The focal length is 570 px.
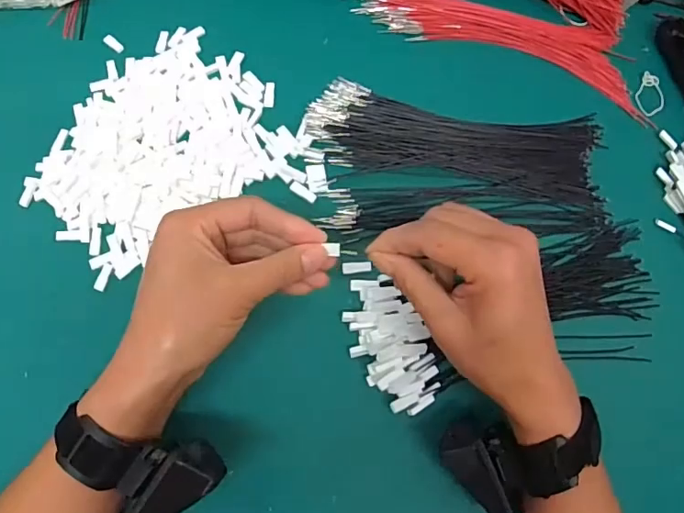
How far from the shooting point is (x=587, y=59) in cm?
45.0

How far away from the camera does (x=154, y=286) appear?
0.279 metres

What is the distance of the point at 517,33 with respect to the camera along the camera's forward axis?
0.446 meters

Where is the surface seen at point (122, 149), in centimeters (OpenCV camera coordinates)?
(-15.4, -7.7, 37.5)

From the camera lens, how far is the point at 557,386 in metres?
0.289

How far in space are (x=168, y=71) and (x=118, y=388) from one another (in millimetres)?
250

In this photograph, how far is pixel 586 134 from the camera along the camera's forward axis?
43.4 centimetres

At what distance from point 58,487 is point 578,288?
1.243 ft

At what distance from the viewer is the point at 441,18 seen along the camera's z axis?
0.433m

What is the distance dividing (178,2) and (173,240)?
9.75 inches

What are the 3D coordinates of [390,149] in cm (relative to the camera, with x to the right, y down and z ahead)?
(3.6, -7.6, 40.0)

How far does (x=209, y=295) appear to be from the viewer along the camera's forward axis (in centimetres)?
28.0

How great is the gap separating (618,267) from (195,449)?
1.116 feet

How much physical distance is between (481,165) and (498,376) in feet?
0.607

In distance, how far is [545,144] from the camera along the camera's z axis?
16.70 inches

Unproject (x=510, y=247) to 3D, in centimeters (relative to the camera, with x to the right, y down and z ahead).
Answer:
(8.3, -0.4, 26.9)

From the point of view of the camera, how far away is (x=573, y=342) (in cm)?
39.8

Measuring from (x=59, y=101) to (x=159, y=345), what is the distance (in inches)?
9.25
